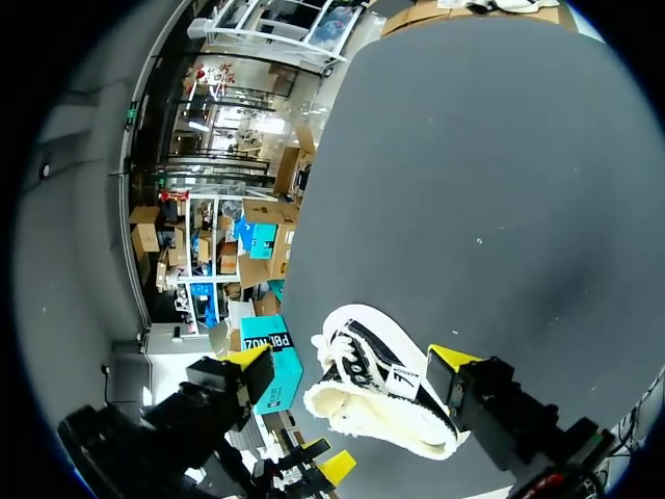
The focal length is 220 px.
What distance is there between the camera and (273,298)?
1.983 metres

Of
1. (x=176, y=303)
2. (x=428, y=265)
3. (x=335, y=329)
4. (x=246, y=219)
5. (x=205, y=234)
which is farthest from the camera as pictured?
(x=176, y=303)

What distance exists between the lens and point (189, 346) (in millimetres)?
2883

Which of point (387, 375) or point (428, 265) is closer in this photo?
point (387, 375)

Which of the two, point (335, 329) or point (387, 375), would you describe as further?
point (335, 329)

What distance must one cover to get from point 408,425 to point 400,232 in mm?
240

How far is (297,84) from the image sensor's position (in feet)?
10.110

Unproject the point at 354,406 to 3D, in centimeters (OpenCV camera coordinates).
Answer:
(0.9, 17.8, 23.5)

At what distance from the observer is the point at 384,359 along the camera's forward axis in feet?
0.738

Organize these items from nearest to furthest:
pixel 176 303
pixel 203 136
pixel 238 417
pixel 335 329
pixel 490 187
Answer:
1. pixel 238 417
2. pixel 490 187
3. pixel 335 329
4. pixel 176 303
5. pixel 203 136

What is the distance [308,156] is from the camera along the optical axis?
1797 millimetres

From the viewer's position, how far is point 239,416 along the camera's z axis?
0.203 feet

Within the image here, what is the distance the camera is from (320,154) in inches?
18.52

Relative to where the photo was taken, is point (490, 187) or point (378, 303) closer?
point (490, 187)

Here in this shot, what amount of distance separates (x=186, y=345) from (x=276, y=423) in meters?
2.563

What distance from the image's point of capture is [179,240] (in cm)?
208.3

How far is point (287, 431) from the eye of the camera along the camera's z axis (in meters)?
1.087

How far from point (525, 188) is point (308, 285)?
18.31 inches

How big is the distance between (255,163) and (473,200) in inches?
171.97

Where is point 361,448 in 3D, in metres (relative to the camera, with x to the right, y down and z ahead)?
(0.028, 0.373, 0.330)

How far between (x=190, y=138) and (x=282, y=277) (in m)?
4.622

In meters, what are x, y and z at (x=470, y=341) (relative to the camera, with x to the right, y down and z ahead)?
(0.122, 0.075, 0.184)

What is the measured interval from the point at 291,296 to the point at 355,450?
1.473 feet
